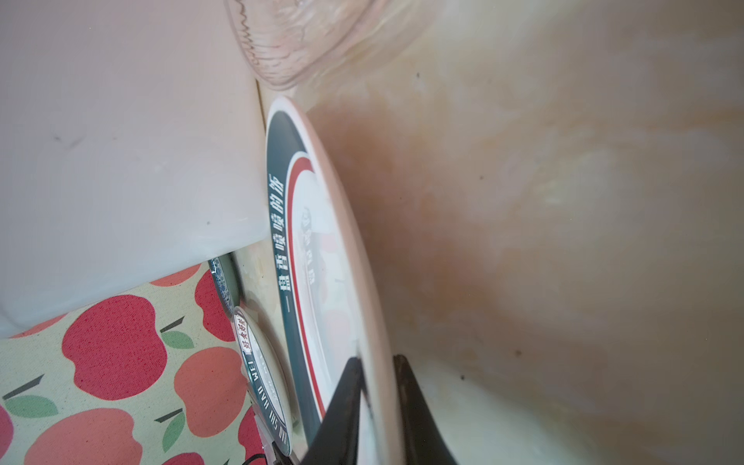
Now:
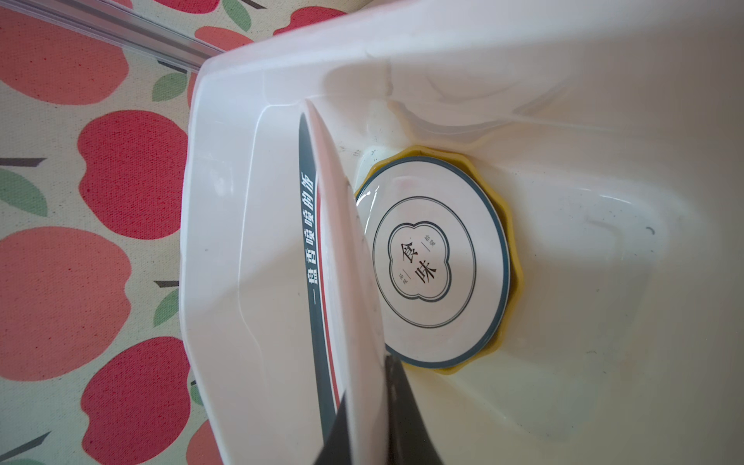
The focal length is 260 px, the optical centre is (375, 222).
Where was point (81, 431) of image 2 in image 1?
[70, 373]
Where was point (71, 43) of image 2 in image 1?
out of view
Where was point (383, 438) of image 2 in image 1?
on the gripper
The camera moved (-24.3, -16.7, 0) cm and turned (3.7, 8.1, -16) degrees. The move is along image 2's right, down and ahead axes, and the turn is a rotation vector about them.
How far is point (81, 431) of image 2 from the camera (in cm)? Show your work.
In image 1: (70, 373)
Lens distortion: small, but non-square pixels can throw off triangulation
Depth by eye ≈ 37.1 cm
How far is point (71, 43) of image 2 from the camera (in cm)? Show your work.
In image 1: out of view, so can't triangulate
Depth by eye ≈ 34.9 cm
